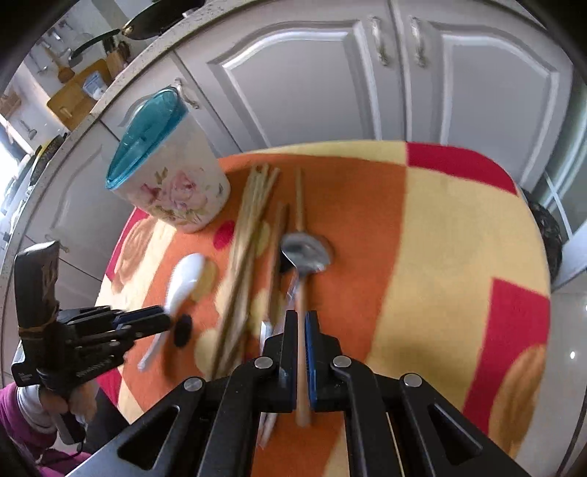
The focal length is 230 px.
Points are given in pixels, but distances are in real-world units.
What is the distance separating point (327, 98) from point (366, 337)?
0.465 meters

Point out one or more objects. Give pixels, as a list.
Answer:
- wooden cutting board (75, 95)

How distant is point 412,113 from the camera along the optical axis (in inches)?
14.10

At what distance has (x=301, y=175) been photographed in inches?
9.01

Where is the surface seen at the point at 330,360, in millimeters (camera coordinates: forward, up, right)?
(76, -36, 13)

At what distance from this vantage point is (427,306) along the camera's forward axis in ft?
0.455

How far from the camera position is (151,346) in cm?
20.2

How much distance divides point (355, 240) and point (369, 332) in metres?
0.074

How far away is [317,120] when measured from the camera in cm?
44.8

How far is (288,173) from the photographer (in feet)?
0.777

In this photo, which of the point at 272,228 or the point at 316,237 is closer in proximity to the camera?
the point at 316,237

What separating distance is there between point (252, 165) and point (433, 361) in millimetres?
281

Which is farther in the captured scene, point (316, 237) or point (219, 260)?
point (219, 260)

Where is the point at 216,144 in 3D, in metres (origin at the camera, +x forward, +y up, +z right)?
(0.569, 0.340, -0.230)

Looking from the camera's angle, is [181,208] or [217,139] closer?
[181,208]

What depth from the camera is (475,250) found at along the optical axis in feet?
0.457

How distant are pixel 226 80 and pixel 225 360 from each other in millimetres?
534

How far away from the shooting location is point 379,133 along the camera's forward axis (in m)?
0.438
